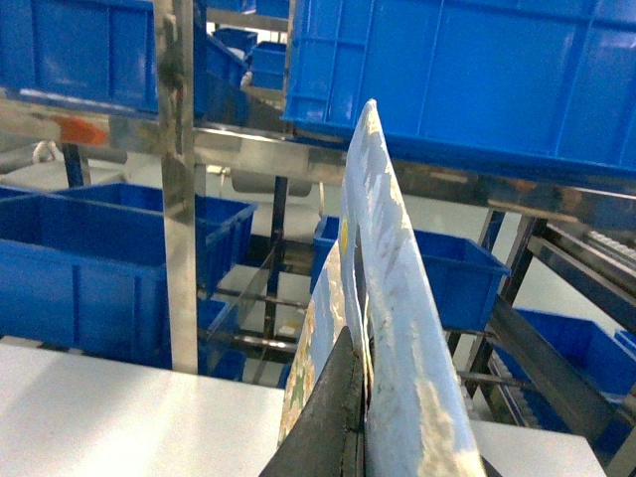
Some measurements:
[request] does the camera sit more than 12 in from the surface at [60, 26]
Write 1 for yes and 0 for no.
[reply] 1
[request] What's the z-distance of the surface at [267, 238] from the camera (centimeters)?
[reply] 124.1
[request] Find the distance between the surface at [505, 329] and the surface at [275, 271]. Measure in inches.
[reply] 26.8
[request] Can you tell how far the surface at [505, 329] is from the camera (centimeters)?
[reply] 100.5
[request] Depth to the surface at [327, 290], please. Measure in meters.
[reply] 0.138
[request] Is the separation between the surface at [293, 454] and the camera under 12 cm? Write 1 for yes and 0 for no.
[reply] 1
